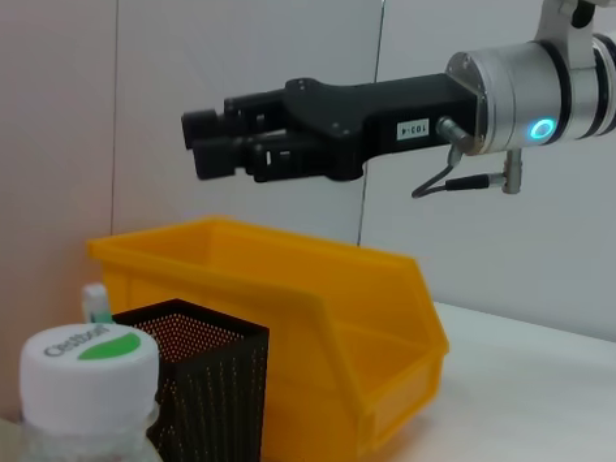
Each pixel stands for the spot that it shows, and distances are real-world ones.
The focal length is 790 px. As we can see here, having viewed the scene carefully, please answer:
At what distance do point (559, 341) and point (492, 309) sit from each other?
10.1 cm

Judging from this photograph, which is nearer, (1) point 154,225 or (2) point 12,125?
(2) point 12,125

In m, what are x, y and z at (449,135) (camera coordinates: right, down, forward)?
(0.075, -0.050, 0.416)

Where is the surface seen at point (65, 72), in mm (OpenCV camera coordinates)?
(-159, -105, 535)

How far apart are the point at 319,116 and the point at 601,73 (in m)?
0.153

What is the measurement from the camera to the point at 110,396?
0.187 metres

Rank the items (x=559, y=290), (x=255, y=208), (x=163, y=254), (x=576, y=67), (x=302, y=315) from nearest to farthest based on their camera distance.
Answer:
(x=576, y=67) → (x=302, y=315) → (x=163, y=254) → (x=255, y=208) → (x=559, y=290)

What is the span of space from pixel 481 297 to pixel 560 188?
152 mm

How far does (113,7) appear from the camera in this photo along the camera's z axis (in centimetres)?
56.2

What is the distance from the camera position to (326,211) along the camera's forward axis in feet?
2.865

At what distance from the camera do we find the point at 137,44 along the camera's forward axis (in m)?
0.588

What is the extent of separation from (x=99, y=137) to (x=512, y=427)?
0.369m

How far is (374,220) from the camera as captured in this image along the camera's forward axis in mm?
941

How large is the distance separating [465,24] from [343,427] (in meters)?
0.537

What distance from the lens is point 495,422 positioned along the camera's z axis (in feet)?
1.958

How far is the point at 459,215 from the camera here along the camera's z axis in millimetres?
889

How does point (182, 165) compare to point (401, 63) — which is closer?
point (182, 165)

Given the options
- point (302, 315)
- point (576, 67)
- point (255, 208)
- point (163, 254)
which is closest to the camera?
point (576, 67)

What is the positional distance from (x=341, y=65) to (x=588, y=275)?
0.343 meters

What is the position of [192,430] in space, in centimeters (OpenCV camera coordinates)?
(-5.6, 9.7, 39.0)

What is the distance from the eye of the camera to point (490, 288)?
882 mm

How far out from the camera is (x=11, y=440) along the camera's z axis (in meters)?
0.411

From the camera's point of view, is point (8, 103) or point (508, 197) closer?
point (8, 103)
